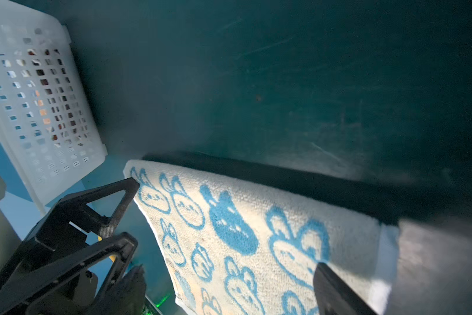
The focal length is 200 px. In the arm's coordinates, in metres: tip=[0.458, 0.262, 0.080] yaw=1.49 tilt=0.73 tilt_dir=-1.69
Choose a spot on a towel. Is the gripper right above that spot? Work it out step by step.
Towel: pixel (245, 238)
Spot straight below the gripper: (271, 224)
Offset right in the image ~ -0.020 m
Offset up in the image ~ -0.025 m
Image right, in the arm's axes = (cos(yaw), sin(yaw)) = (cos(1.49), sin(1.49)) = (0.081, 0.997)
Image up, in the arm's axes = (-sin(yaw), cos(yaw)) = (-0.997, 0.081)
Move = offset right * image right + offset up * image up = -0.020 * (0.081, 0.997) + (-0.025) * (-0.997, 0.081) = (0.023, -0.022) m
New position = tip + move = (0.458, 0.262) + (0.023, -0.022) = (0.481, 0.240) m
Length of the move = sqrt(0.023**2 + (-0.022)**2) = 0.032 m
Lined up (within 0.02 m)? 0.032 >= 0.02, so no
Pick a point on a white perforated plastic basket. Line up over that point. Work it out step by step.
White perforated plastic basket: pixel (9, 42)
Spot straight below the gripper: (271, 224)
Offset right in the image ~ -0.289 m
Offset up in the image ~ 0.107 m
Image right, in the arm's axes = (cos(yaw), sin(yaw)) = (cos(1.49), sin(1.49)) = (0.081, 0.997)
Image up, in the arm's axes = (-sin(yaw), cos(yaw)) = (-0.997, 0.081)
Move = offset right * image right + offset up * image up = -0.289 * (0.081, 0.997) + 0.107 * (-0.997, 0.081) = (-0.130, -0.279) m
New position = tip + move = (0.458, 0.262) + (-0.130, -0.279) = (0.328, -0.017) m
Length of the move = sqrt((-0.130)**2 + (-0.279)**2) = 0.308 m
Lined up before the move (within 0.02 m)? 0.308 >= 0.02, so no
